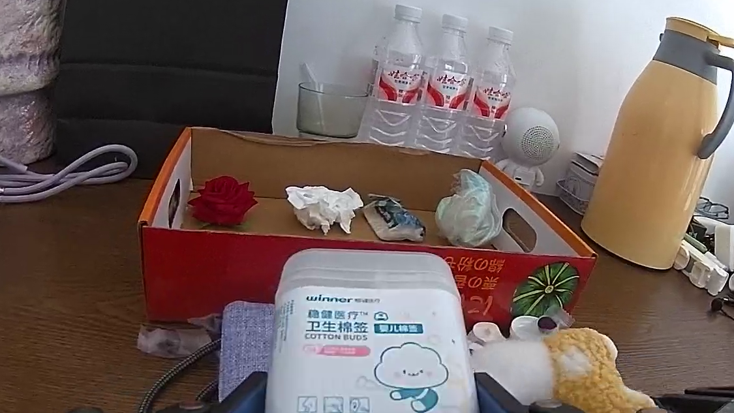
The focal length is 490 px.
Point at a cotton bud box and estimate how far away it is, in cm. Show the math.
Position in the image: (370, 373)
Edge pixels: (268, 381), (475, 384)
Size in pixels = √((475 - 268)² + (384 - 381)²) = 207 px
Real size ≈ 5.7 cm
Depth = focal length · real size / size in pixels = 490 · 5.7 / 207 = 13.5 cm
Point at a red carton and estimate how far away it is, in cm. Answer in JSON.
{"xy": [211, 269], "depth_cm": 28.7}
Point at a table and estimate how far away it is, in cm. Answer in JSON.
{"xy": [14, 380], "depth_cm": 22.4}
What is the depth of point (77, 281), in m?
0.319
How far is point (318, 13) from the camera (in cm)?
55.7
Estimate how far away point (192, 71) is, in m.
0.465
